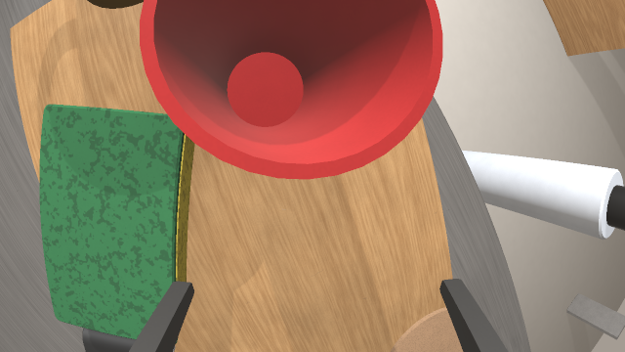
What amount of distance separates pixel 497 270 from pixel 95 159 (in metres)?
0.288

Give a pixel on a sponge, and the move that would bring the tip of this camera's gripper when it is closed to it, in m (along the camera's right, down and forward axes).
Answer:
(112,213), offset (-0.087, -0.022, 0.015)

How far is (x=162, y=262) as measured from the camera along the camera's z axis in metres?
0.117

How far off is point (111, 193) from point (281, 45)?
0.104 metres

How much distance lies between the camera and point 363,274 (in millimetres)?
184

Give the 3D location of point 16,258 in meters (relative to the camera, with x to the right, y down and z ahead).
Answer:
(-0.202, 0.056, 0.129)

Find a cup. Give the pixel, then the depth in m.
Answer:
(290, 71), 0.153 m

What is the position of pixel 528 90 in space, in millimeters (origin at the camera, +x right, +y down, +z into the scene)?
(1174, -464, 1299)

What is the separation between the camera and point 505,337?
239 mm

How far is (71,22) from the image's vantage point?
12.2 cm

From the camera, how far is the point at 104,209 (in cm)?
10.8

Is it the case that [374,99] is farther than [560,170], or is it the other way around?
[560,170]

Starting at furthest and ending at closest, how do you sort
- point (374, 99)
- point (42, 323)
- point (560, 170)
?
point (560, 170), point (42, 323), point (374, 99)

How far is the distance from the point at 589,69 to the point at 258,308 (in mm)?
2596

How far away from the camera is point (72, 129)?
0.328ft

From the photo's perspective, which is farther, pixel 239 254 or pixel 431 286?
pixel 431 286

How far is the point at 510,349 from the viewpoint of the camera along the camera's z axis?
0.809 ft

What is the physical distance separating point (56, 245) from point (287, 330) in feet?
0.474

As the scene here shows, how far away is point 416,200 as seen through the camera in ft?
0.609
